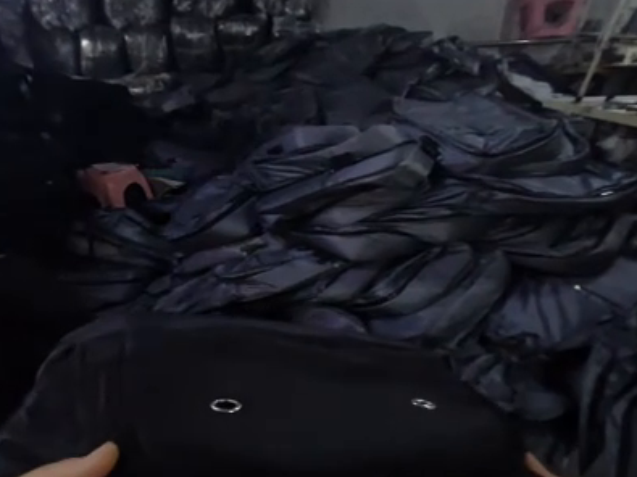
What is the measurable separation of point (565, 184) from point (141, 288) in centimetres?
125.3

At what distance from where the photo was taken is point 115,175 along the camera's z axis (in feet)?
7.888

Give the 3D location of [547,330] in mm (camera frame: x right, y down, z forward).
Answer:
(510, 279, 1199)

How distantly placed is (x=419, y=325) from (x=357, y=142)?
0.656 metres

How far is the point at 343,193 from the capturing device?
1.374 meters

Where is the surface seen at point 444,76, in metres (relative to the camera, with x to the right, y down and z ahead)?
(0.684, -1.190, 3.145)

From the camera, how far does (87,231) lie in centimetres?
174.1

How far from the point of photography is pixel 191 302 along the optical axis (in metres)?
1.419

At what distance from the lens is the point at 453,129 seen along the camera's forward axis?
1.466 metres

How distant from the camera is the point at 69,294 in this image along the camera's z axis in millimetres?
1404

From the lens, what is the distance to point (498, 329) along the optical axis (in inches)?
47.68

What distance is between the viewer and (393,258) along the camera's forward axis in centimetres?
134.9

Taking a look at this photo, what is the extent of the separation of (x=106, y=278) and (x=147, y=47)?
342.2cm

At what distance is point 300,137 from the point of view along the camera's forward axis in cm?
165.7

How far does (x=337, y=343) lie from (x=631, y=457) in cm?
94.5

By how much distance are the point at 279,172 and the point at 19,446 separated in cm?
132.2

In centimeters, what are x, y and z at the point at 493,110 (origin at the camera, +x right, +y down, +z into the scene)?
(50.3, -48.9, 164.8)

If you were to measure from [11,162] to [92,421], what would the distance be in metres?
1.461
